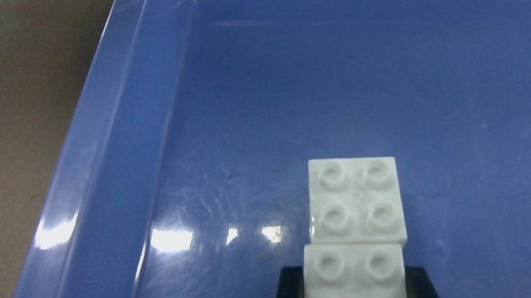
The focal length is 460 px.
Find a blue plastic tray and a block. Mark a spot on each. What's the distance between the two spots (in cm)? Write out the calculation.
Blue plastic tray: pixel (461, 48), depth ≈ 22.9 cm
Block: pixel (355, 193), depth ≈ 16.2 cm
Difference across the image ≈ 8.6 cm
Depth difference = 22.9 - 16.2 = 6.7 cm
Straight-line distance = √(difference across the image² + depth difference²) = √(8.6² + 6.7²) = 10.9 cm
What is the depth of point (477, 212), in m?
0.179
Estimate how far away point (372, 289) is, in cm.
14.3
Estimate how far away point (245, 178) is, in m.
0.187
